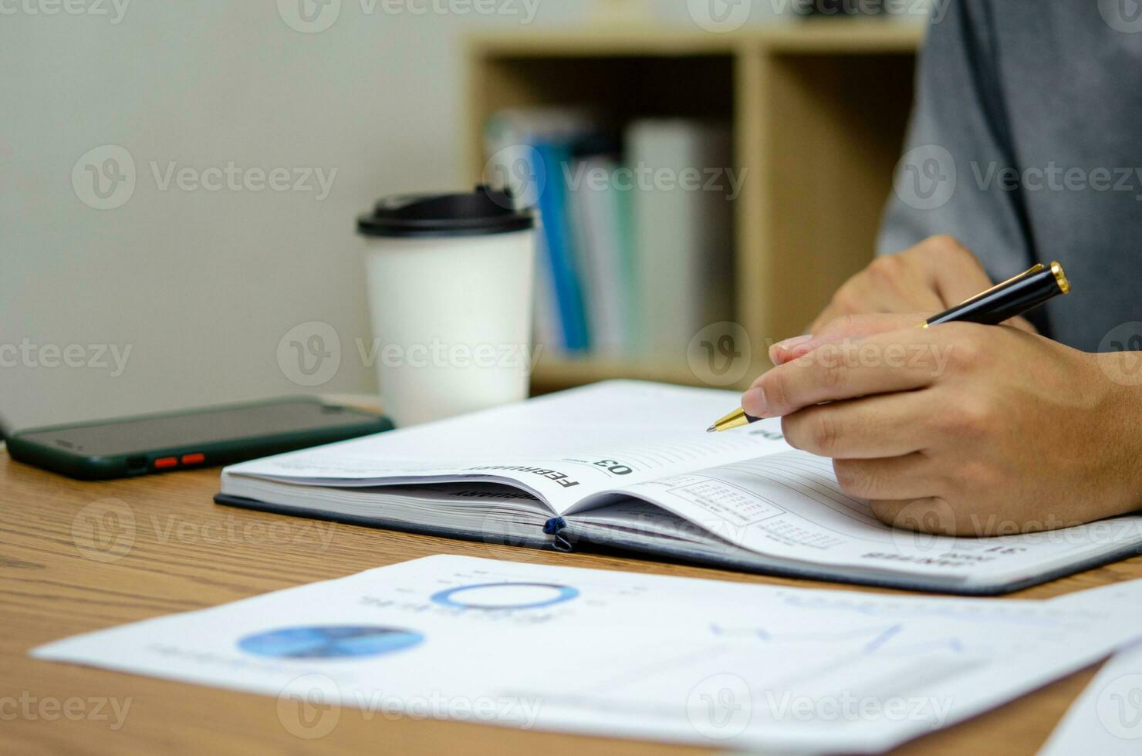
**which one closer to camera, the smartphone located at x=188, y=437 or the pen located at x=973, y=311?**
The closer one is the pen.

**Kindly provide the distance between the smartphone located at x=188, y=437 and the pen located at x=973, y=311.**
~306 mm

